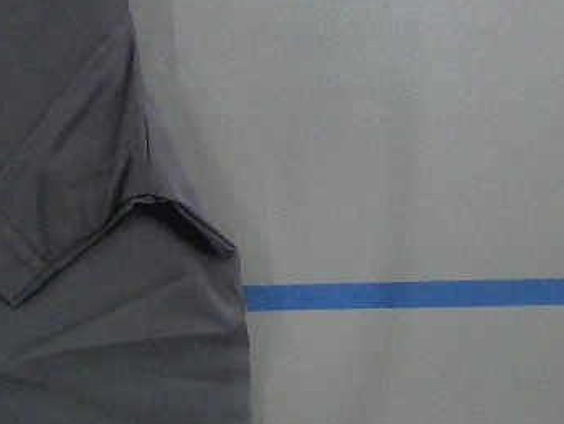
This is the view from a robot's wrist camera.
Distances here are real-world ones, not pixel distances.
Report the point-to-point distance between the spot at pixel (63, 0) and the spot at pixel (263, 284). 134 millimeters
depth from camera for the spot at pixel (423, 169) 293 millimeters
Give me the depth of the spot at pixel (263, 284). 292 millimeters
How far away does the spot at pixel (63, 0) sit from the point where this was shot? 288 millimeters
What's the distance between the spot at pixel (424, 301) and the spot at pixel (101, 48)? 156 millimeters
Judging from the image, how far is the spot at pixel (485, 388) from the spot at pixel (525, 292)? 39 millimeters
What's the depth to the spot at pixel (101, 48)? 289 millimeters
